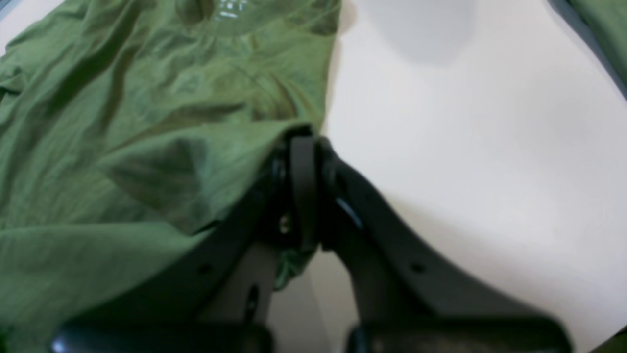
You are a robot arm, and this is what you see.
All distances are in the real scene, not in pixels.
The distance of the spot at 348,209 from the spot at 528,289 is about 155 millimeters.
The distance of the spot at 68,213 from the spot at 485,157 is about 323 millimeters.
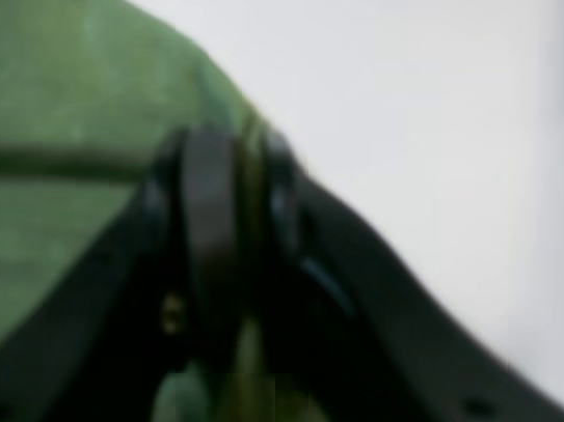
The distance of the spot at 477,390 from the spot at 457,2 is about 96 millimeters.
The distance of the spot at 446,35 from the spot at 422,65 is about 9 millimeters.
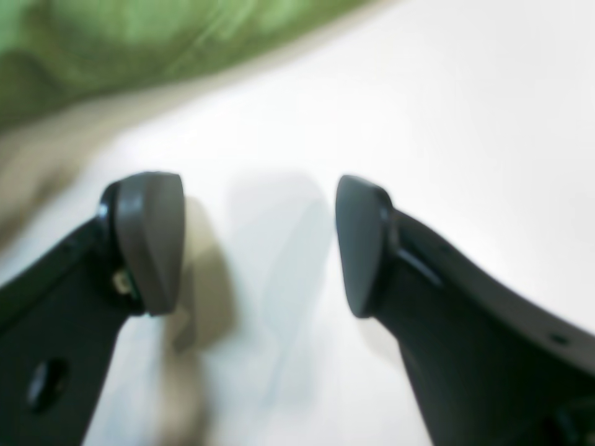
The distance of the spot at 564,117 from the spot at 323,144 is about 97 millimeters.
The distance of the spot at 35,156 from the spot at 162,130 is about 43 millimeters.
